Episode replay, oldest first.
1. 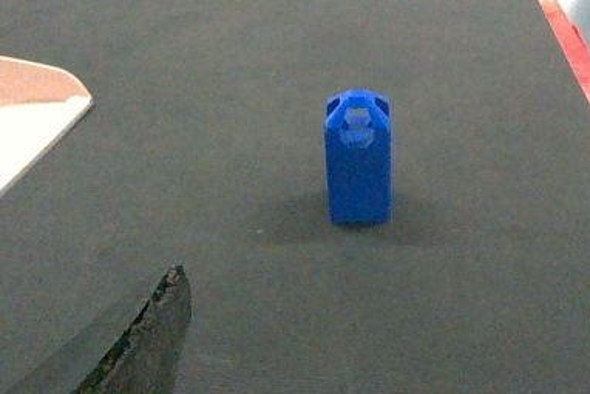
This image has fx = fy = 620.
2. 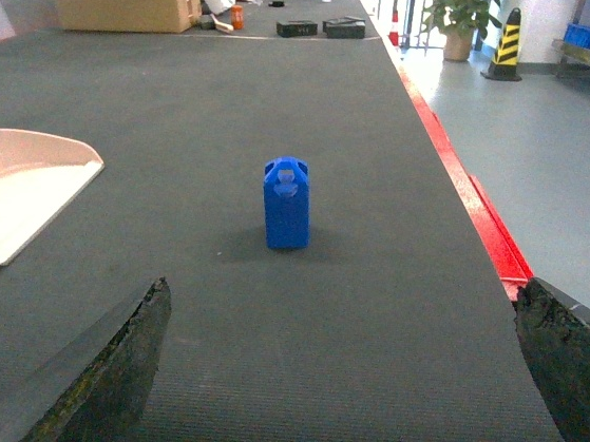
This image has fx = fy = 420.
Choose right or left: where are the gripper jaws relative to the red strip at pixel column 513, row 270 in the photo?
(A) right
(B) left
(B) left

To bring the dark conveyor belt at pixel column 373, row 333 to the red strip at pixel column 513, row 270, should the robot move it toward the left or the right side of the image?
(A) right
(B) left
(A) right

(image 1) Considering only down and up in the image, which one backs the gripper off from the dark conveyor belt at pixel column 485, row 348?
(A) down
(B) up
(B) up

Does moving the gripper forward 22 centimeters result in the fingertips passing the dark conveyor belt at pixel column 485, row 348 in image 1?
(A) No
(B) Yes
(B) Yes

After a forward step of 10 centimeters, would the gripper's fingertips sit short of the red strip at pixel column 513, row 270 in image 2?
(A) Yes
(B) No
(A) Yes

